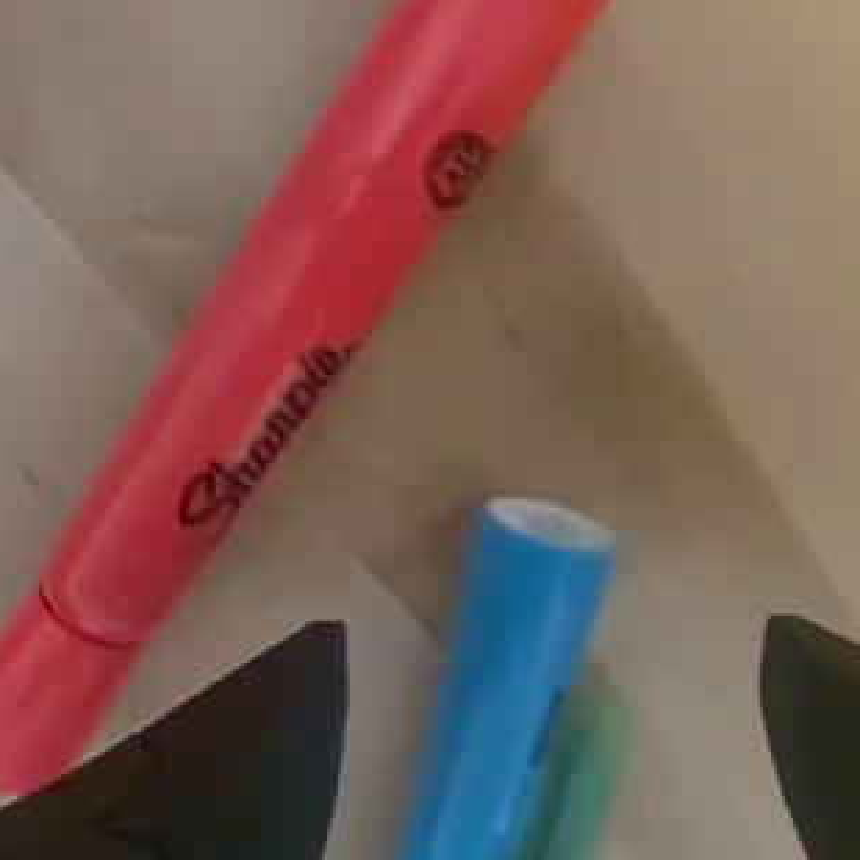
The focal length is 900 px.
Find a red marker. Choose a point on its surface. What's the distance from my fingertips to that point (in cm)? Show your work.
Where the fingertips would meet: at (563, 656), depth: about 10.9 cm
Red marker: at (276, 400), depth: about 9.9 cm
Forward = object depth - fingertip depth = 9.9 - 10.9 = -1.0 cm
Right of the fingertips: about -3.3 cm
Down from the fingertips: about -3.0 cm
Total distance = sqrt(forward^2 + right^2 + down^2) = sqrt((-1.0)^2 + (-3.3)^2 + (-3.0)^2) = 4.6 cm
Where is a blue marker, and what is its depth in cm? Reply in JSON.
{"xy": [489, 731], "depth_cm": 11.7}
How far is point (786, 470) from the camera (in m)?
0.127
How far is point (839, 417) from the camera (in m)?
0.125
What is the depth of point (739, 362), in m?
0.121
